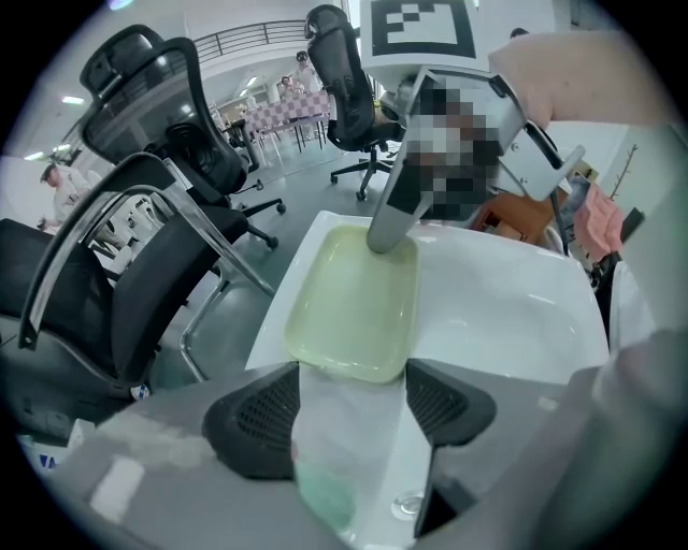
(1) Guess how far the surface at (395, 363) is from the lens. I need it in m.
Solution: 0.104 metres.
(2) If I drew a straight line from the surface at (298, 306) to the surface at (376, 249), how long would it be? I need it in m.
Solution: 0.076 metres.
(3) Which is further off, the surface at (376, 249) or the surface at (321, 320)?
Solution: The surface at (376, 249).
